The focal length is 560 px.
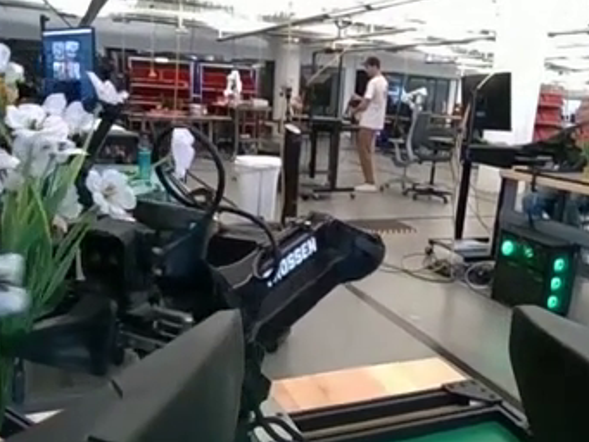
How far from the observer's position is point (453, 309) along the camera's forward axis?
11.431 ft

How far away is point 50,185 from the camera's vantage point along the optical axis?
36.7 centimetres

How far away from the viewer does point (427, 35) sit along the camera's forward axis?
533.4 centimetres

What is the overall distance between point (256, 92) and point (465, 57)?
201.7cm

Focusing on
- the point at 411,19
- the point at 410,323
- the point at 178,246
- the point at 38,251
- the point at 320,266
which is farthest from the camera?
the point at 411,19

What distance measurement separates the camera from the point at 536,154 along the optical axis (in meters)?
3.768

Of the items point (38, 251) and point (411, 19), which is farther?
point (411, 19)

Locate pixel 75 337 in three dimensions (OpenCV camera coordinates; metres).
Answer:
(-0.155, 0.083, 0.399)

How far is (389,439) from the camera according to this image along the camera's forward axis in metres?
0.685

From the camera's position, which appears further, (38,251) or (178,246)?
(178,246)

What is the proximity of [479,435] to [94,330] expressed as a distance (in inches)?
20.55

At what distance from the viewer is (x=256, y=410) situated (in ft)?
2.123

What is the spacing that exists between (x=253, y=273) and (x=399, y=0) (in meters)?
5.210

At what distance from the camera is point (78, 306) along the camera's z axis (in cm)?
41.0

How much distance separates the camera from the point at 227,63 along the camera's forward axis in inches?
212.04

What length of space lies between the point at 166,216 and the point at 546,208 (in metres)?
3.721

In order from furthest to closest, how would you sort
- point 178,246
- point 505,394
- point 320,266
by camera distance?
point 505,394 → point 320,266 → point 178,246

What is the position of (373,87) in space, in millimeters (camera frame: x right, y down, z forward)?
(758, -1270, 5357)

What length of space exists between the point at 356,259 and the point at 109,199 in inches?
15.45

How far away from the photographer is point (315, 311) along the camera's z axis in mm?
3388

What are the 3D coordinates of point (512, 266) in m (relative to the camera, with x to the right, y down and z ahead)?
(1.424, 0.299, 3.609)

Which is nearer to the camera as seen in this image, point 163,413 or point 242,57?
point 163,413
